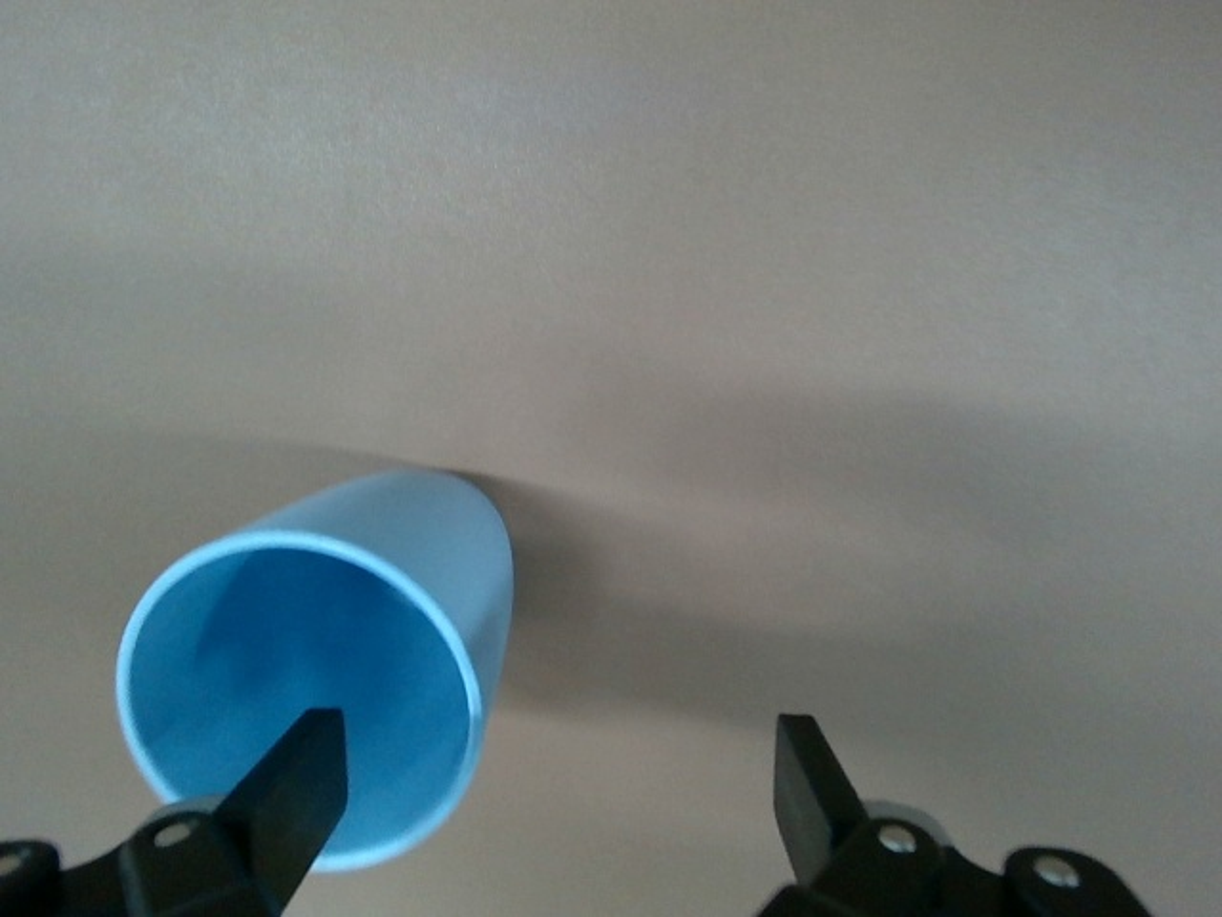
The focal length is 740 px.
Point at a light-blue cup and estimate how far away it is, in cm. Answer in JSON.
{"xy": [363, 600], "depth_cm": 24.3}
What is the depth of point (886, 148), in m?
0.22
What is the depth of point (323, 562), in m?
0.23
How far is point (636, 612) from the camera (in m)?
0.26
